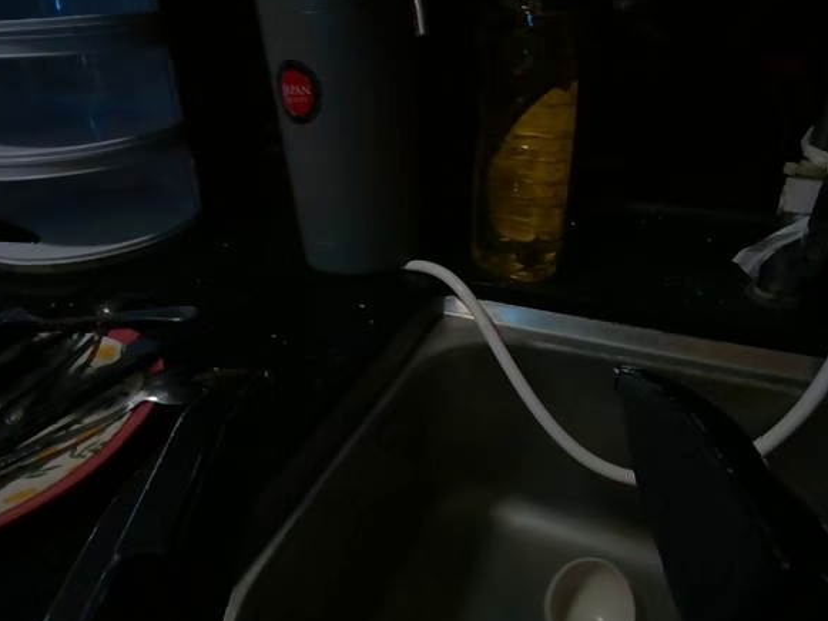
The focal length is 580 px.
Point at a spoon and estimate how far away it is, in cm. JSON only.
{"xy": [590, 610], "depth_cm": 43.2}
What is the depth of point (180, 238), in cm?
60.9
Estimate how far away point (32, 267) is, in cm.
54.1
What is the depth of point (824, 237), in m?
0.36
